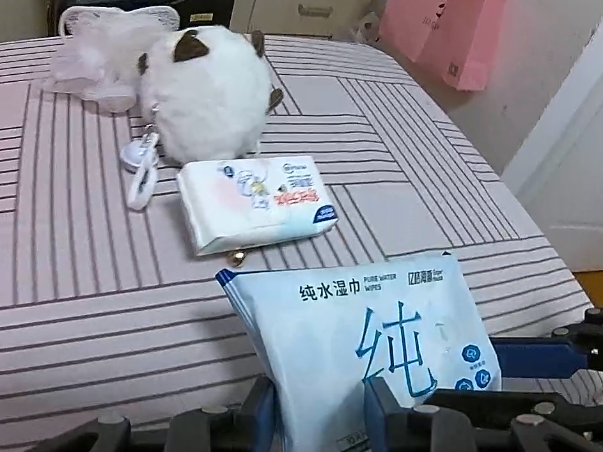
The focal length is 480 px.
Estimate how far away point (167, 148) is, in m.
0.248
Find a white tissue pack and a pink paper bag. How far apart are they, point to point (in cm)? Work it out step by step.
White tissue pack: at (257, 201), depth ≈ 22.9 cm
Pink paper bag: at (446, 2), depth ≈ 86.2 cm
Difference in the image plane ≈ 62.1 cm
Depth difference = 86.2 − 22.9 = 63.3 cm
Straight-line distance = √(difference in the image plane² + depth difference²) = √(62.1² + 63.3²) = 88.7 cm
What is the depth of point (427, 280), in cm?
19.7
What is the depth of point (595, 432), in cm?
12.7
